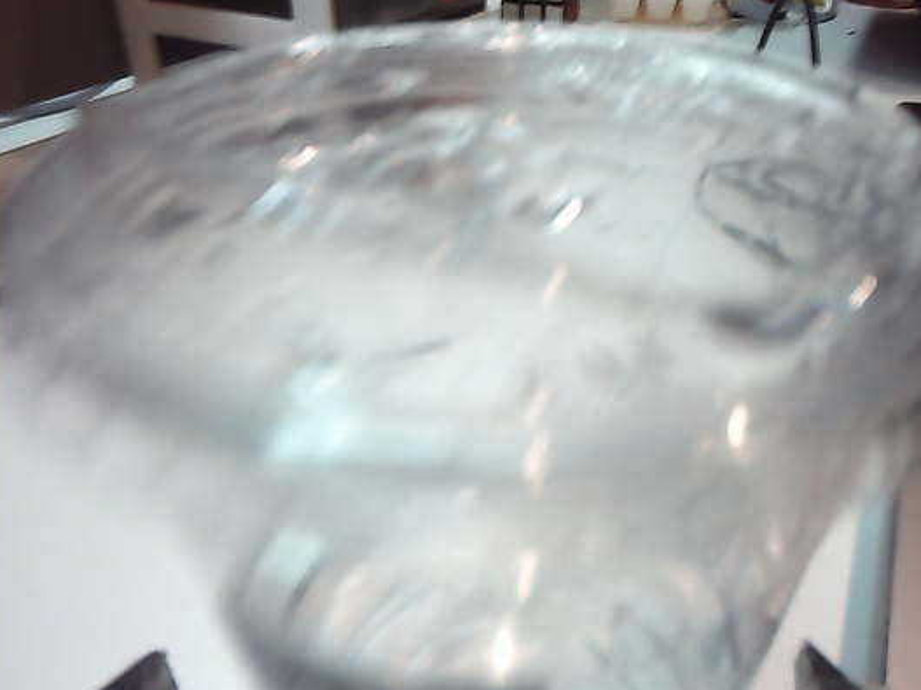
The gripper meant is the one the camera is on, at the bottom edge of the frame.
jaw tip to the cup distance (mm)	160
